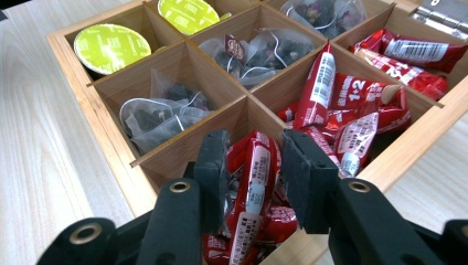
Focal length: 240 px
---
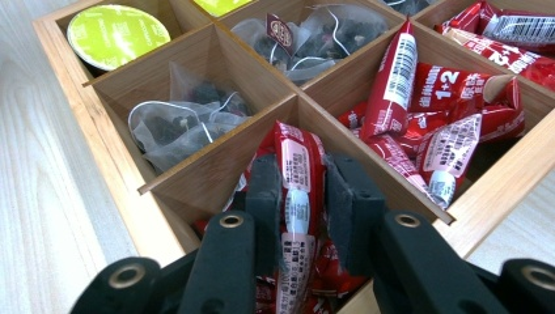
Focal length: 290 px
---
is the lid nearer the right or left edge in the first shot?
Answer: Left.
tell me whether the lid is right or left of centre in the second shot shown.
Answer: Left.
